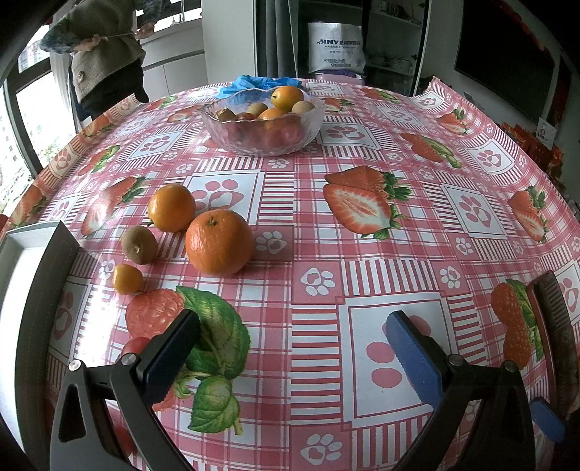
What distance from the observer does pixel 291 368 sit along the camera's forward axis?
98 mm

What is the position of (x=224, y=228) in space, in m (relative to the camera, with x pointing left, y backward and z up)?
(0.035, -0.110, 0.010)

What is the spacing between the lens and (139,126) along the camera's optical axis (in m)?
0.303

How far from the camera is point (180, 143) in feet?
0.763

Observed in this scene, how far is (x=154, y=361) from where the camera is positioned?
0.207ft

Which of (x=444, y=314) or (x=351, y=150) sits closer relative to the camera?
(x=444, y=314)

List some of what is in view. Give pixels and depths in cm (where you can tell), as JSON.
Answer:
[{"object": "glass bowl", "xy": [232, 139]}, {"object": "smaller orange", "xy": [171, 207], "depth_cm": 12.8}, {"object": "desk", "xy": [363, 232], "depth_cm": 14.9}, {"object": "kiwi", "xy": [139, 245], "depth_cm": 11.8}, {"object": "small red fruit", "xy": [135, 346], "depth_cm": 9.5}, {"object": "small kumquat", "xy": [127, 278], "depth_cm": 10.8}]

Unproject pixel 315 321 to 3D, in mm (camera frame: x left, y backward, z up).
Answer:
(-12, -113, -39)

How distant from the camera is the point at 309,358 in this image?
0.101m

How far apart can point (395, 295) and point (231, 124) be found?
0.173 m

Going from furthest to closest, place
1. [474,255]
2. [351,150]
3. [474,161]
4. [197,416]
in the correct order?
[474,161] > [351,150] > [474,255] > [197,416]

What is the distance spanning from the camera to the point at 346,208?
0.162 m

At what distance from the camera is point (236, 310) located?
0.116 m

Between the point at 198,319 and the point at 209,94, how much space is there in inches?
18.55

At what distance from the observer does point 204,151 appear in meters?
0.215

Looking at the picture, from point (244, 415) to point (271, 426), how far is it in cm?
1.4

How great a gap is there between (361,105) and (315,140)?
19.0cm

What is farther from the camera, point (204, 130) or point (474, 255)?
point (204, 130)
